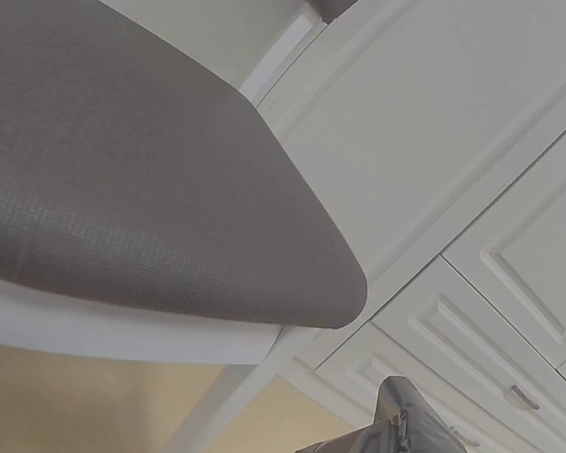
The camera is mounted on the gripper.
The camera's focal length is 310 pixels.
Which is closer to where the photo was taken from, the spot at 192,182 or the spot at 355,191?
spot at 192,182
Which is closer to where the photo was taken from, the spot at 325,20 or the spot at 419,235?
spot at 325,20
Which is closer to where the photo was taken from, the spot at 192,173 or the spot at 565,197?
spot at 192,173
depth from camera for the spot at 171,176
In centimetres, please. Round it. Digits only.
13
